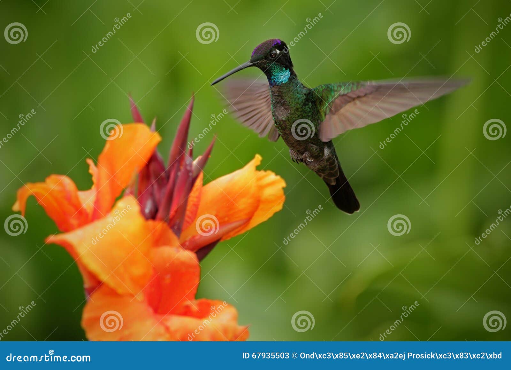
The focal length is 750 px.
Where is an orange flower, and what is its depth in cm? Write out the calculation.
Location: (154, 234)
Opposite edges: (127, 338), (193, 101)
Size in pixels = √((193 − 127)² + (338 − 101)²) = 246 px
Actual size ≈ 11.4 cm
Depth = focal length × actual size / size in pixels = 750 × 11.4 / 246 = 34.8 cm
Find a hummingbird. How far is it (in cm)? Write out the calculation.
Location: (319, 110)
Opposite edges: (227, 102), (464, 83)
Size in pixels = √((464 − 227)² + (102 − 83)²) = 238 px
Actual size ≈ 14.1 cm
Depth = focal length × actual size / size in pixels = 750 × 14.1 / 238 = 44.4 cm
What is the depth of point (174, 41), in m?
0.60
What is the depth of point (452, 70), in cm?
59.7
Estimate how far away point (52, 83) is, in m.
0.60
